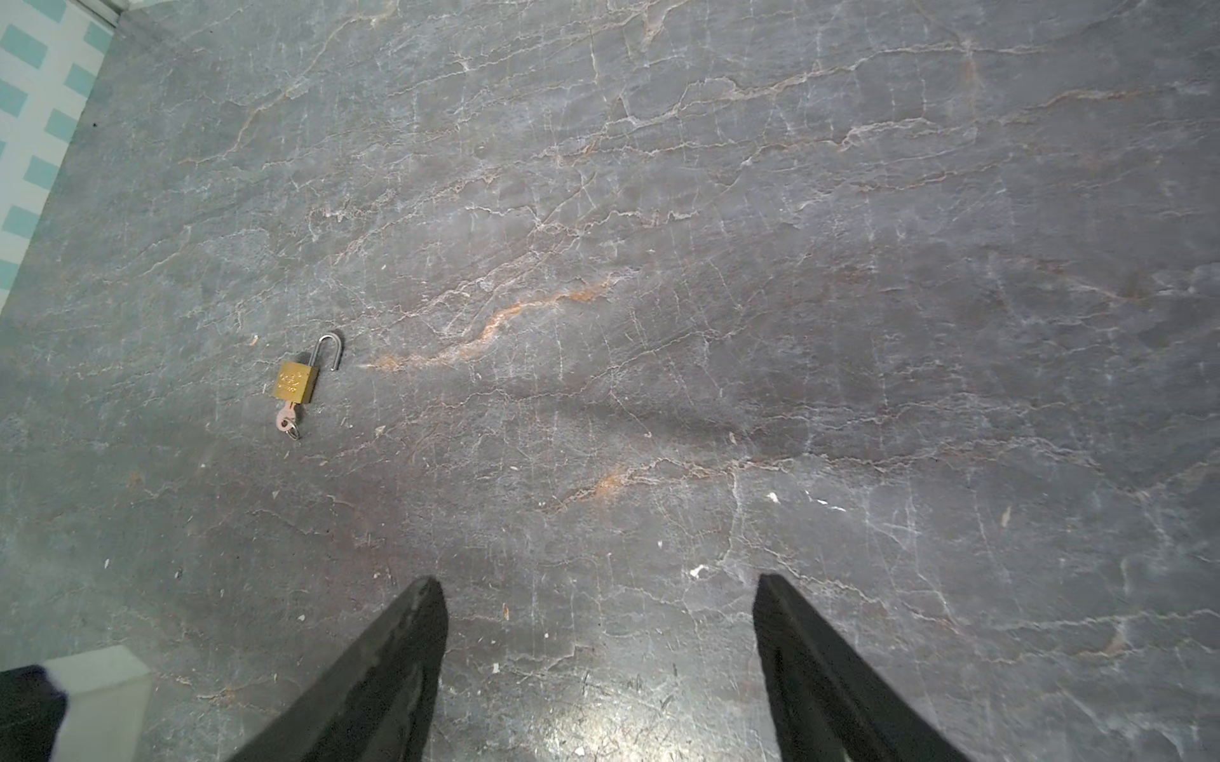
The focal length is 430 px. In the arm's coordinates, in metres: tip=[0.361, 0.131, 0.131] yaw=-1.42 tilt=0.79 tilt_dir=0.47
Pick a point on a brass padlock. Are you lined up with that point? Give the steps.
Brass padlock: at (296, 381)
Going straight down, the gripper lands at: (669, 545)
Offset right in the picture ≈ -0.242 m
Offset up in the picture ≈ 0.091 m
Picture right, in the arm's axes = (cos(yaw), sin(yaw)) = (cos(-1.42), sin(-1.42)) = (0.150, -0.989)
Picture up, in the arm's axes = (-sin(yaw), cos(yaw)) = (0.989, 0.150)
Move = offset right · picture right + offset up · picture up = -0.242 · (0.150, -0.989) + 0.091 · (0.989, 0.150) = (0.054, 0.253) m
Goal = tip + move = (0.361, 0.131) + (0.054, 0.253) = (0.415, 0.384) m
Distance to move = √(0.054² + 0.253²) = 0.259 m
Lined up (within 0.02 m)? 0.259 ≥ 0.02, so no
